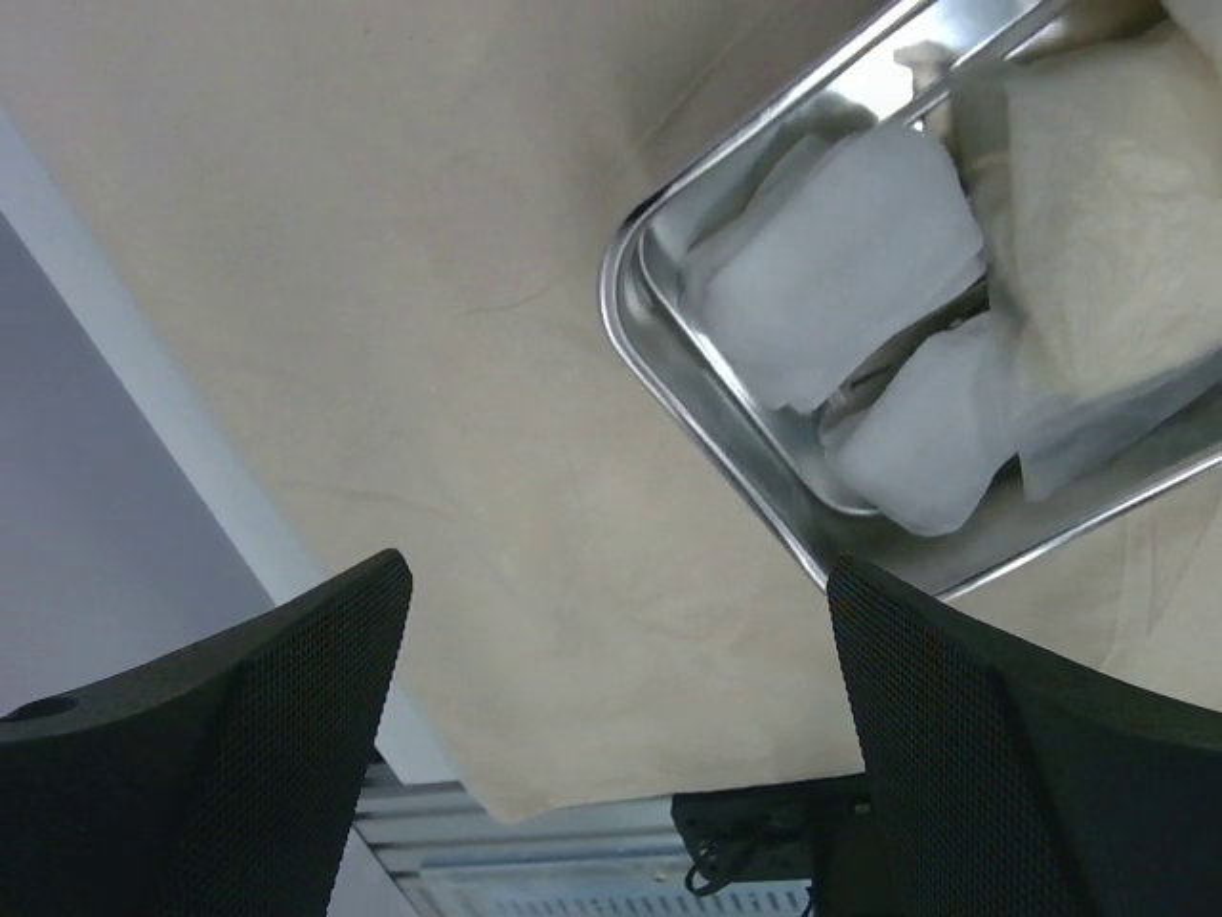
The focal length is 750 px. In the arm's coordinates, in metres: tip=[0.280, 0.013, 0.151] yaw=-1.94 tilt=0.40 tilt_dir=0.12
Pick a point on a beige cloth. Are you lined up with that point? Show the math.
Beige cloth: at (358, 201)
Going straight down, the gripper lands at: (694, 341)
Error right in the image ≈ -0.122 m
Error up in the image ≈ 0.042 m
Image right, in the arm's axes = (cos(yaw), sin(yaw)) = (cos(-1.94), sin(-1.94)) = (-0.361, -0.933)
Image up, in the arm's axes = (-sin(yaw), cos(yaw)) = (0.933, -0.361)
Move = error right × image right + error up × image up = -0.122 × (-0.361, -0.933) + 0.042 × (0.933, -0.361) = (0.083, 0.099) m
Goal = tip + move = (0.280, 0.013) + (0.083, 0.099) = (0.363, 0.112) m
Distance to move = √(0.083² + 0.099²) = 0.129 m
Lined up (within 0.02 m)? 0.129 ≥ 0.02, so no
